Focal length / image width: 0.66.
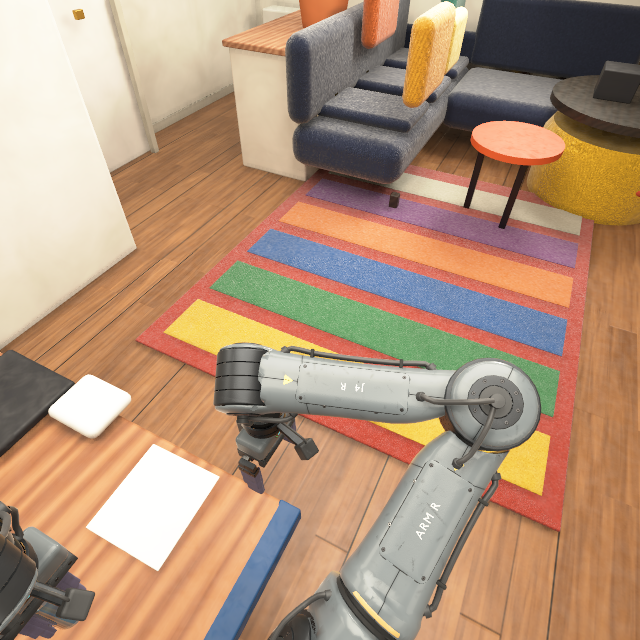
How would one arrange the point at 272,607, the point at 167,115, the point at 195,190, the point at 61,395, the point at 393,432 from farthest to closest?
the point at 167,115 → the point at 195,190 → the point at 393,432 → the point at 272,607 → the point at 61,395

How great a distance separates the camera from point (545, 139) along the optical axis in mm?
2623

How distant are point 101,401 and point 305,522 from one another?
0.91m

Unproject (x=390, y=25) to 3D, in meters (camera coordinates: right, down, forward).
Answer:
(0.514, -2.149, 3.157)

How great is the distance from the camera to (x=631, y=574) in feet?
4.82

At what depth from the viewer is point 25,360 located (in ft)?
3.64

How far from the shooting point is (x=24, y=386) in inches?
41.49

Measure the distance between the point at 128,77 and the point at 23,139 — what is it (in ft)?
5.60

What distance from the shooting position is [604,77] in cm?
271.4

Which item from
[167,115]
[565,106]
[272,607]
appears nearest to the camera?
[272,607]

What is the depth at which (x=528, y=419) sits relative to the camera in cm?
44.1

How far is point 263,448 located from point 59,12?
129.24 inches

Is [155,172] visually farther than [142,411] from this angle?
Yes

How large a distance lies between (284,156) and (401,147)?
3.087ft

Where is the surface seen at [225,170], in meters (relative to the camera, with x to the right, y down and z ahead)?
(-0.751, -1.188, 3.439)

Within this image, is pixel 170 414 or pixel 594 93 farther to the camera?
pixel 594 93

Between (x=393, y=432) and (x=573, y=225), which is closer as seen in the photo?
(x=393, y=432)

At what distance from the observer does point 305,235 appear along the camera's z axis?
9.170ft

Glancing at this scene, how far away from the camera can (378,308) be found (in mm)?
2330

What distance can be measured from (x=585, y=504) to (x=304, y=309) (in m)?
1.48

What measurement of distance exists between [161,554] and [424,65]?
250.8 cm

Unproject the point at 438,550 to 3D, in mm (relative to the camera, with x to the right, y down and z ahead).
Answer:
(118, 230, 432)

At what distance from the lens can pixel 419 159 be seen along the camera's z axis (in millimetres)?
3606
